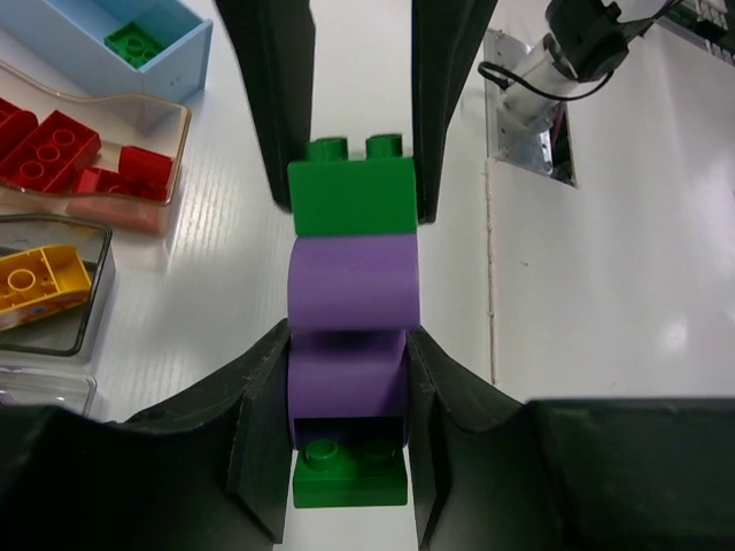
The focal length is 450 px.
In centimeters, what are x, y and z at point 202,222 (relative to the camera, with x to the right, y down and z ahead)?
(-13.5, -4.3, 35.8)

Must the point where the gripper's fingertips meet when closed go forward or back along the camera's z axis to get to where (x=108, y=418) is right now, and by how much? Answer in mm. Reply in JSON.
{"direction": "forward", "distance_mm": 143}

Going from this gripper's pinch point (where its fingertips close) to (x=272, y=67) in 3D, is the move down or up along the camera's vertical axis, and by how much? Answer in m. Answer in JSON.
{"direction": "up", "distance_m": 0.067}

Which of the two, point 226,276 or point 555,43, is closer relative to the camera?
point 226,276

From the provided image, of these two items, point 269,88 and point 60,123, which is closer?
point 269,88

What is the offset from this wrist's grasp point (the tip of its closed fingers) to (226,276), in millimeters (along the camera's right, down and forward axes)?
(-107, -18, 203)

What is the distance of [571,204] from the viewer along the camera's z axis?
1.760ft

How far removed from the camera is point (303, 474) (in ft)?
0.402

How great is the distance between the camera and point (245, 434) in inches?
3.17

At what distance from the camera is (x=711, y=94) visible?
0.781m

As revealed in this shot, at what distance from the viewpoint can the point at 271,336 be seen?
5.05 inches

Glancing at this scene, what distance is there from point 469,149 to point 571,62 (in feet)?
0.427

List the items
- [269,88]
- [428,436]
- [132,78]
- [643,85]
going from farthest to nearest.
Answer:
[643,85], [132,78], [269,88], [428,436]

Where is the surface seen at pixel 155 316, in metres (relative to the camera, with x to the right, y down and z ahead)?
(-0.156, 0.029, 0.323)

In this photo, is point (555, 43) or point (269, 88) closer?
point (269, 88)

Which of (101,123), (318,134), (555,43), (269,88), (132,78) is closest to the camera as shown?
(269,88)

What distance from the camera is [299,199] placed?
0.115 metres

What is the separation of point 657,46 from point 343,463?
0.920m

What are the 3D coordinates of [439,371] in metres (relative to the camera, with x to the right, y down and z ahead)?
(0.015, 0.021, 0.098)

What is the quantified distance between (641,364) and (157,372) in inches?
19.20

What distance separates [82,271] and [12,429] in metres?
0.298

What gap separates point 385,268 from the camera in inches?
4.37

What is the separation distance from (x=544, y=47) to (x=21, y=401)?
1.820 ft

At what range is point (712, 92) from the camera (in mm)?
787

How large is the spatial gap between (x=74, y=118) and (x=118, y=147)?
0.127ft

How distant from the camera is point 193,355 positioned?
0.325 metres

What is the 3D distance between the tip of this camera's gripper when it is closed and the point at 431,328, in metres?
0.270
